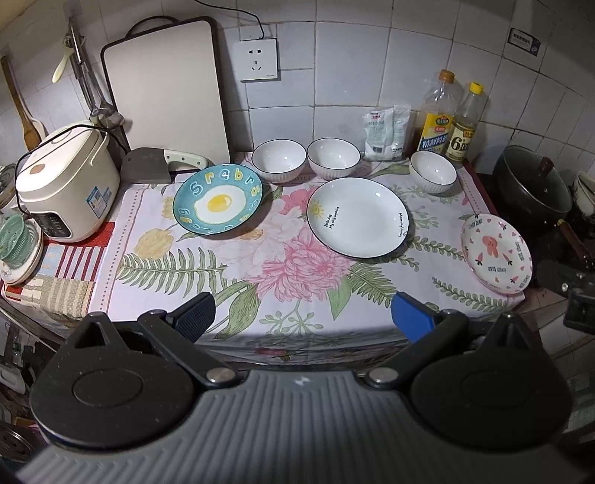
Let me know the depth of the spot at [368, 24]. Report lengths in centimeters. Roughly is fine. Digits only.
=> 42
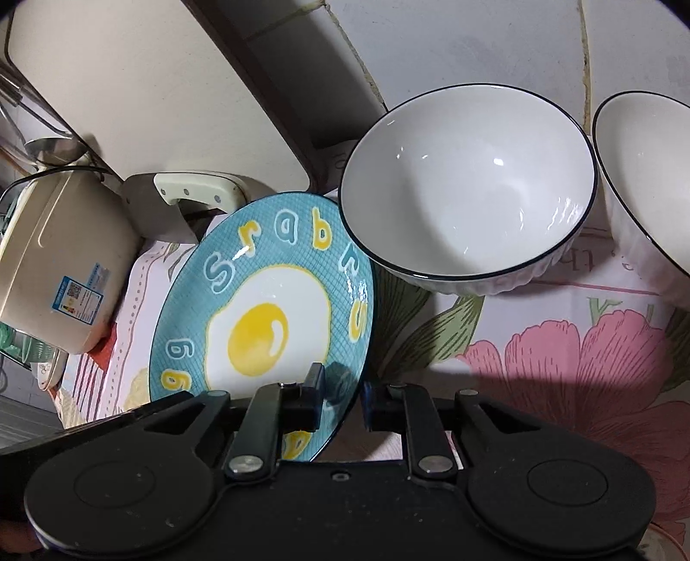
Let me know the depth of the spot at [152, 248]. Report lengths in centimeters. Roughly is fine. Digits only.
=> 36
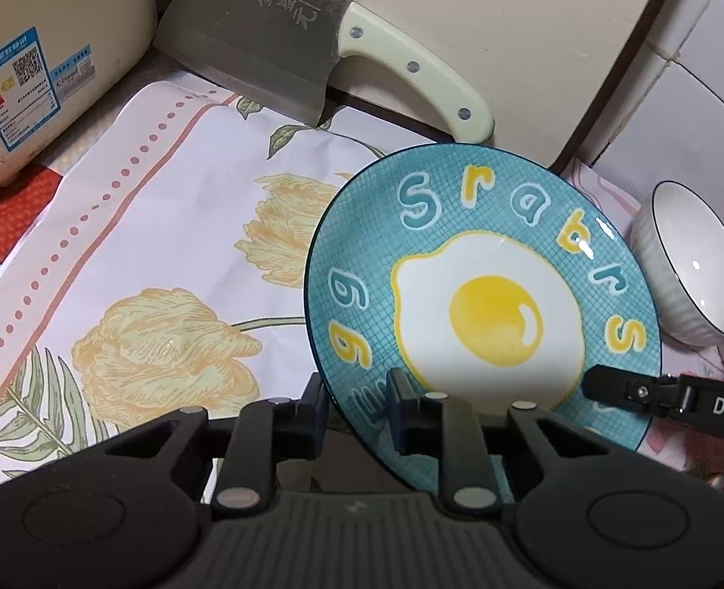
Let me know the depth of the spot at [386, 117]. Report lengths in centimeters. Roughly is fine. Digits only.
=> 26
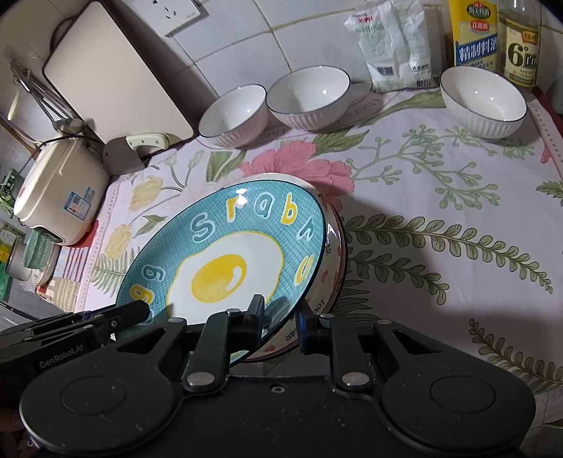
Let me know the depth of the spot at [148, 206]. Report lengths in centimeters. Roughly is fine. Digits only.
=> 44
